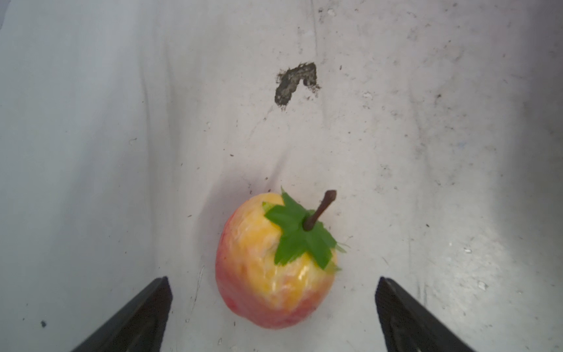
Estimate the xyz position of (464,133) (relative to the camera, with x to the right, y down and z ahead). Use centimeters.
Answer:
(9.7, -2.1, 12.0)

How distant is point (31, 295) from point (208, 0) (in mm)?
267

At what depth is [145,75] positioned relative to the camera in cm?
15.9

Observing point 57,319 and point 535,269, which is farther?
point 57,319

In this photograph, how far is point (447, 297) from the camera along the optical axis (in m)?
0.124

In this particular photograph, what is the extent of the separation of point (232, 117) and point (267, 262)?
94mm

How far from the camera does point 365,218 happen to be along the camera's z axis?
0.430 feet

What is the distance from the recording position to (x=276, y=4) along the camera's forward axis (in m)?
0.139

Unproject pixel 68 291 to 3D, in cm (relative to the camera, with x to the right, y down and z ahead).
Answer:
(-17.2, 8.7, 17.7)

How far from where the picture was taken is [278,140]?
0.140 meters

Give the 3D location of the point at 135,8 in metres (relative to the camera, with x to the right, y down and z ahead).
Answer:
(-0.112, -0.120, 0.161)

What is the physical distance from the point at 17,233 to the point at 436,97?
0.334 metres

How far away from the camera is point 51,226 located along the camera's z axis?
0.180 meters

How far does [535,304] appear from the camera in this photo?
116 mm

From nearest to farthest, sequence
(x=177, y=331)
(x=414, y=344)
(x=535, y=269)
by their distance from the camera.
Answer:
(x=414, y=344) < (x=535, y=269) < (x=177, y=331)

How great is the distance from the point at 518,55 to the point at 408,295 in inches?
5.03

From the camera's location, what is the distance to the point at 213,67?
149 mm

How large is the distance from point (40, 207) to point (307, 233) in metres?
0.232

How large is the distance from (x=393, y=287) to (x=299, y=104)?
101 mm

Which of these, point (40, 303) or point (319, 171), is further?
point (40, 303)

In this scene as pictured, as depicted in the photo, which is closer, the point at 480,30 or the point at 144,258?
the point at 480,30

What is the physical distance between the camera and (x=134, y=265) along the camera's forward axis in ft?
0.538

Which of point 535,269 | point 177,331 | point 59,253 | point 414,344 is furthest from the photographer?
point 59,253
